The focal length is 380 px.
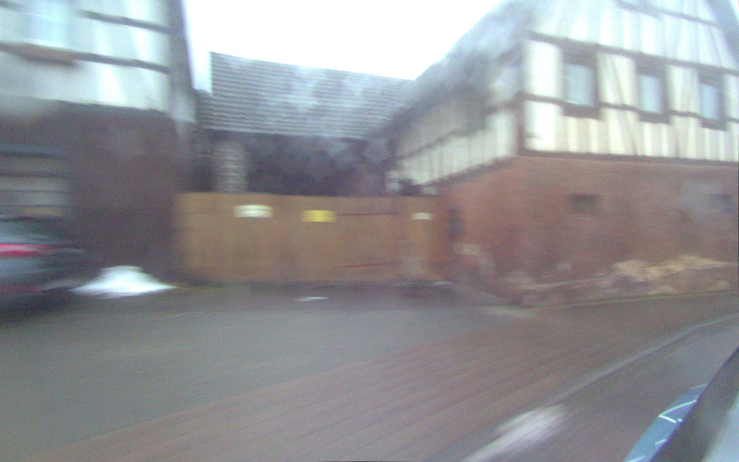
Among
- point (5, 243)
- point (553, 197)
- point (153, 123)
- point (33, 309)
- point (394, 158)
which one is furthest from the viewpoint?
point (394, 158)

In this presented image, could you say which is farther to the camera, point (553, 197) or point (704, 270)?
point (704, 270)

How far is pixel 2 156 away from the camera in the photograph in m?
6.98

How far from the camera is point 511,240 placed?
7.09 m

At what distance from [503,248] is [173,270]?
657cm

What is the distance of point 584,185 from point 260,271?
264 inches

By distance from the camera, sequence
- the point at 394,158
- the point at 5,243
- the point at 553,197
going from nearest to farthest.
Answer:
the point at 5,243, the point at 553,197, the point at 394,158

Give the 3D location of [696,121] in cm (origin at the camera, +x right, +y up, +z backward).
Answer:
(733, 224, -845)

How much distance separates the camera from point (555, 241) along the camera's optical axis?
7042 millimetres

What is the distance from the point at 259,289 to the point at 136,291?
223 centimetres

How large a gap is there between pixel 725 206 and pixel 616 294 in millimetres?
4172

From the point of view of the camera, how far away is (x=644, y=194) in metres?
7.87

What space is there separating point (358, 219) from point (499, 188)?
3147mm

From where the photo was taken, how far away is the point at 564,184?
7.08 m

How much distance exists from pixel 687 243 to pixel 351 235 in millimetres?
7361

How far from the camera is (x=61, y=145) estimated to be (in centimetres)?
715

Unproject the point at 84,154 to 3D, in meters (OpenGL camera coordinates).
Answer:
(-5.32, 1.32, -7.26)

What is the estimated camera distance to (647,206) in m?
7.89

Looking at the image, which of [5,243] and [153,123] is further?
[153,123]

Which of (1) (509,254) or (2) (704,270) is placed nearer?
(1) (509,254)

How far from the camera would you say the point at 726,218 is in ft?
28.8

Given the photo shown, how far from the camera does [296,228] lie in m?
8.43

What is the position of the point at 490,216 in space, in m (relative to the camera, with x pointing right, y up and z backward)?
(2.52, 0.20, -7.65)
